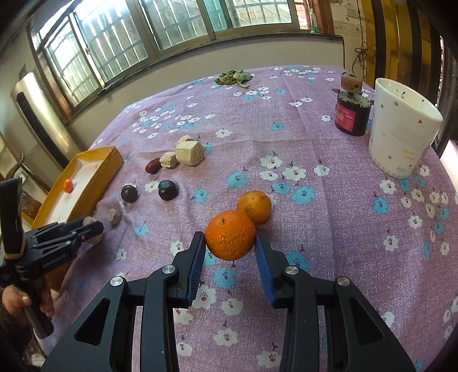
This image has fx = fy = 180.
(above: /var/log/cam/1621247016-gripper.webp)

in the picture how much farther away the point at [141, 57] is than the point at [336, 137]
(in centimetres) 84.7cm
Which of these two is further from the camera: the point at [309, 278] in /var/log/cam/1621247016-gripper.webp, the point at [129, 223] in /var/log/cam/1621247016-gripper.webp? the point at [129, 223] in /var/log/cam/1621247016-gripper.webp
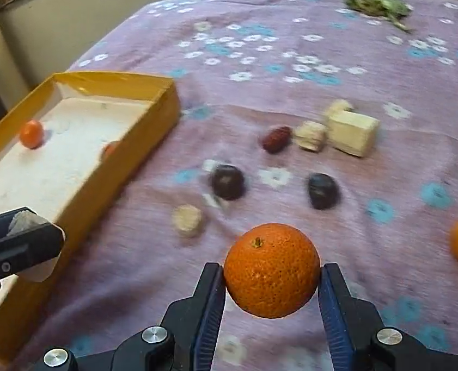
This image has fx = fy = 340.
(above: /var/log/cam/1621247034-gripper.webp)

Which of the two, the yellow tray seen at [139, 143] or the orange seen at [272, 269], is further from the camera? the yellow tray
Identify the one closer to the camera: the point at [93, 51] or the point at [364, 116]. the point at [364, 116]
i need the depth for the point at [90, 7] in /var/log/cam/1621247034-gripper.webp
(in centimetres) 138.9cm
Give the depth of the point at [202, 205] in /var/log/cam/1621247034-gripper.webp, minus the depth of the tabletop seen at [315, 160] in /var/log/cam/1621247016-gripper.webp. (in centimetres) 5.7cm
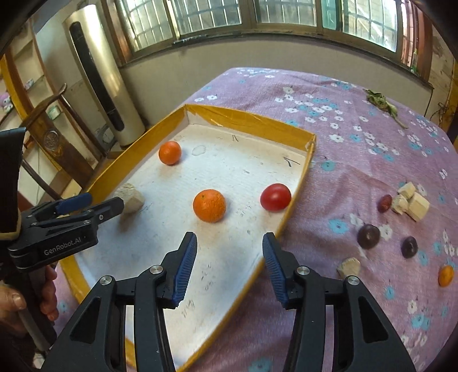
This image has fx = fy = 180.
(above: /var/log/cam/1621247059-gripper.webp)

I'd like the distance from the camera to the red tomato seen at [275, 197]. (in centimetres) 17.1cm
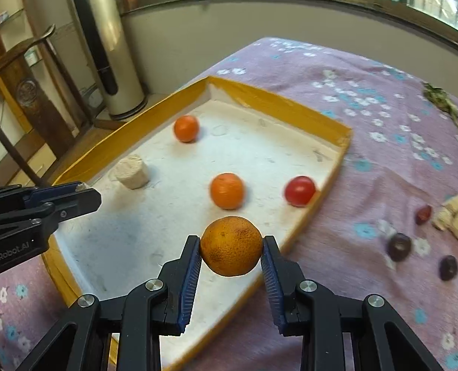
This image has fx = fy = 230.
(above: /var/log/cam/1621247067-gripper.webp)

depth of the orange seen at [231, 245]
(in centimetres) 10.3cm
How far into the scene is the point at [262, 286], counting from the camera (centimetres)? 17.7cm
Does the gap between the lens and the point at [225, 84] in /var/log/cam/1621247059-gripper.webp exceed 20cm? yes
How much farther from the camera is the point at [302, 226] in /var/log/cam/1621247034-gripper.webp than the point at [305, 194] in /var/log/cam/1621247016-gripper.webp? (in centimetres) 5.4cm
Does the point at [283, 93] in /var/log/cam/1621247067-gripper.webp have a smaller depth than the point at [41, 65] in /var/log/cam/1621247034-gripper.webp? yes
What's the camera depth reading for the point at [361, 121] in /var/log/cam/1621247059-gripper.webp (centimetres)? 26.5cm
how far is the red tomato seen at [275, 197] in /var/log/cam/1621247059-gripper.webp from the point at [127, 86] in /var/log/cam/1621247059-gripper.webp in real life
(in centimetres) 206.9cm
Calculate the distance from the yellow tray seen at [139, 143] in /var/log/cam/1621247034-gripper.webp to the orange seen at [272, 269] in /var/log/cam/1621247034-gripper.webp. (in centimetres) 22.5cm
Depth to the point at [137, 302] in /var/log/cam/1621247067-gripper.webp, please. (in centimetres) 6.4cm
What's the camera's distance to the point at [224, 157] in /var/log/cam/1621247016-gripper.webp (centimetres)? 23.9cm
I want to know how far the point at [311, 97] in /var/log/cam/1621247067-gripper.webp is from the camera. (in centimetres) 34.5cm
